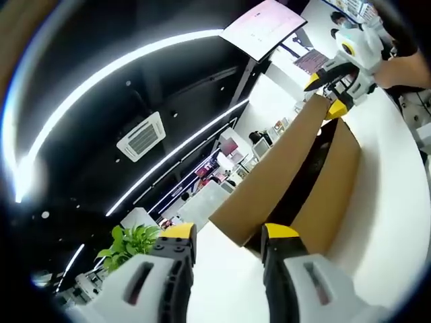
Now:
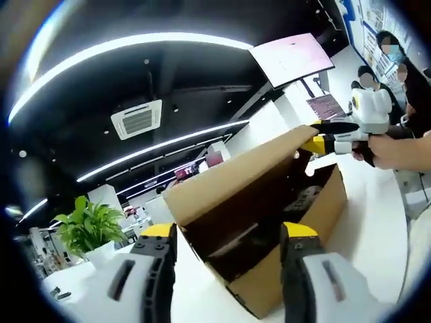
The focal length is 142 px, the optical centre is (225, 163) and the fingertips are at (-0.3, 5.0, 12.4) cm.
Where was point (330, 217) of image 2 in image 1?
[349, 170]
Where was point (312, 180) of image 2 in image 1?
[321, 138]
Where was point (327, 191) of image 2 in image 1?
[337, 145]
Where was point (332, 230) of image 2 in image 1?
[353, 182]
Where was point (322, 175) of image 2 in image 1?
[328, 132]
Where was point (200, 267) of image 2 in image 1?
[241, 251]
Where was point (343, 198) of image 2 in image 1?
[355, 147]
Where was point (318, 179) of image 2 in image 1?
[327, 136]
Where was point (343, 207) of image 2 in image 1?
[359, 156]
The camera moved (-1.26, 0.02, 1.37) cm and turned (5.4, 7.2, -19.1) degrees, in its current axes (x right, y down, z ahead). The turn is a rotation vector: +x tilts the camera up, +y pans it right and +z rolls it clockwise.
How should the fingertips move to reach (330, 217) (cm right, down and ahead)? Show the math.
In image 1: (349, 170)
Lens distortion: too large to triangulate
Depth by eye ~ 17.7 cm
Right of the camera ~ 17.7 cm
Down from the camera ~ 9.1 cm
From the fingertips = (right, down, depth) - fingertips = (17.7, 9.1, 17.7) - (-0.3, 5.0, 12.4) = (18.0, 4.1, 5.3) cm
Between the fingers? no
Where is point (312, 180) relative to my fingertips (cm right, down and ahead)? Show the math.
In image 1: (321, 138)
Lens distortion: too large to triangulate
Depth by eye ~ 28.6 cm
Right of the camera ~ 20.2 cm
Down from the camera ~ 3.8 cm
From the fingertips = (right, down, depth) - fingertips = (20.2, 3.8, 28.6) - (-0.3, 5.0, 12.4) = (20.5, -1.2, 16.2) cm
Between the fingers? no
